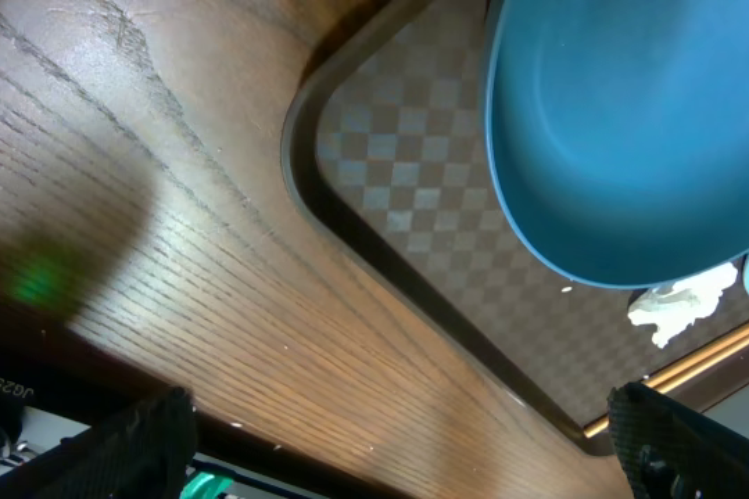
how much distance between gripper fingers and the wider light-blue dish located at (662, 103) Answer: 20.7 centimetres.
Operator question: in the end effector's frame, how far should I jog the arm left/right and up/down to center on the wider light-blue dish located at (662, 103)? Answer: Right 12.9 centimetres, up 4.1 centimetres.
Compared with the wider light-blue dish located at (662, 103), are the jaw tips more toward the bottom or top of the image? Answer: Bottom.
